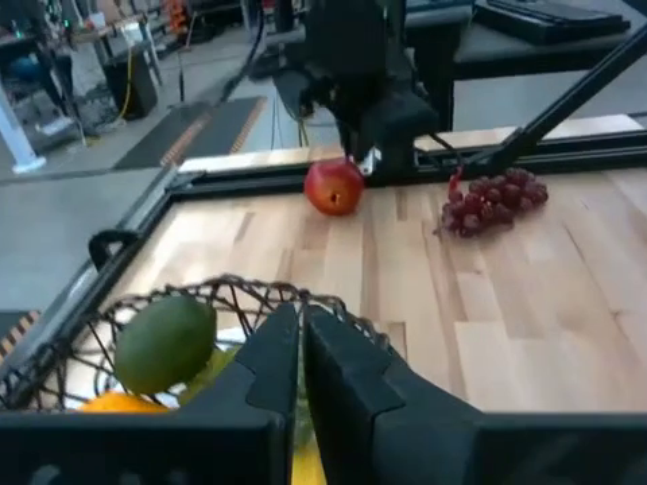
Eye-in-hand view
Operator: After a left-right mirror of this image, would the green avocado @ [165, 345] sit in the right or left half?
Robot: right
Operator: Pulled directly away from the camera, would the green avocado lead the way ahead of the red apple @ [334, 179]?
Robot: no
Operator: To guide a person at the camera from the red apple to the green avocado, do I say go right or left?
Robot: left
